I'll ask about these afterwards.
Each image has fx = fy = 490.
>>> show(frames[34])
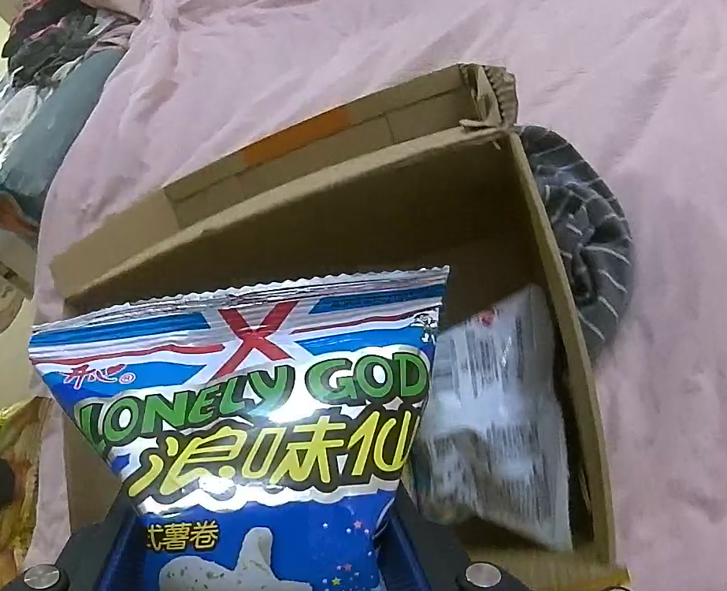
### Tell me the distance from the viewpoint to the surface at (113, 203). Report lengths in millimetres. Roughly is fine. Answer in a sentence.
It's 511 mm away.

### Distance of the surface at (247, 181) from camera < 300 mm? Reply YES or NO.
NO

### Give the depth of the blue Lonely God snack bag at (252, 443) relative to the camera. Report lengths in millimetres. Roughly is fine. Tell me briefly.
Looks like 94 mm.

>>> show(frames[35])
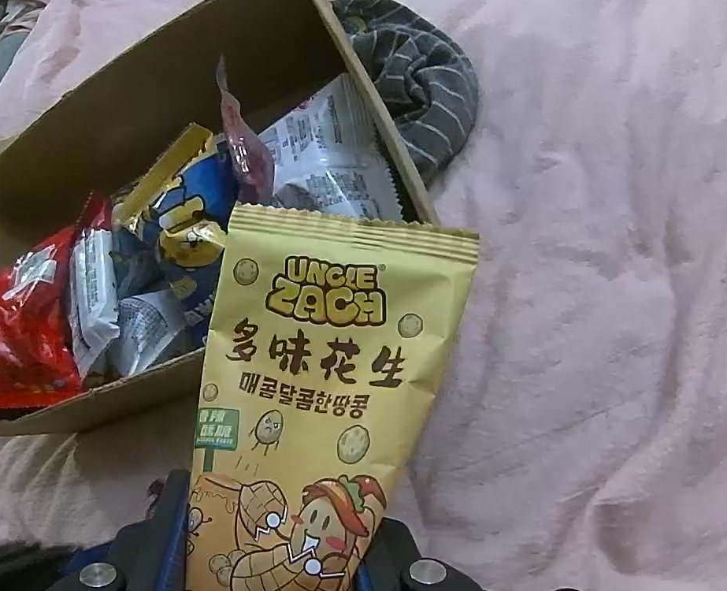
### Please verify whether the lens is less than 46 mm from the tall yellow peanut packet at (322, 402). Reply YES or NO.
NO

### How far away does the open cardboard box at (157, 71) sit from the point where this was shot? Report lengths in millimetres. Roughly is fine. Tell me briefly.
Roughly 248 mm from the viewpoint.

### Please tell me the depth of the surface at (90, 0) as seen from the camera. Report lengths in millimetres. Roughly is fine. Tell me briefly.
Close to 683 mm.

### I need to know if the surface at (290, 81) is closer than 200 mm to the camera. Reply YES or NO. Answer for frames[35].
NO

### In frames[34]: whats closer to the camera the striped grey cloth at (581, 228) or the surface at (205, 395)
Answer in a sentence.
The surface at (205, 395) sits closer.

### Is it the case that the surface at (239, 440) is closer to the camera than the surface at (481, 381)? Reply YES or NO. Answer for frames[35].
YES

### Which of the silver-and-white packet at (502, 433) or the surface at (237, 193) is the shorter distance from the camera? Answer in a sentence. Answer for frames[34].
The silver-and-white packet at (502, 433) is in front.

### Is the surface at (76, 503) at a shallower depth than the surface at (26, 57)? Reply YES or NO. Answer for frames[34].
YES

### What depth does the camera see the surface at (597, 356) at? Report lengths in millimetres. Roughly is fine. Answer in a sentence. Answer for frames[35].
The depth is 200 mm.

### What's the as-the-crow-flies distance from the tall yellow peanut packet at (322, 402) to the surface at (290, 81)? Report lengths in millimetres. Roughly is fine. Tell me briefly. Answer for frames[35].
Estimated: 266 mm.

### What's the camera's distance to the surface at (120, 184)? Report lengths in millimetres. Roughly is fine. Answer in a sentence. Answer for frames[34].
Its depth is about 521 mm.

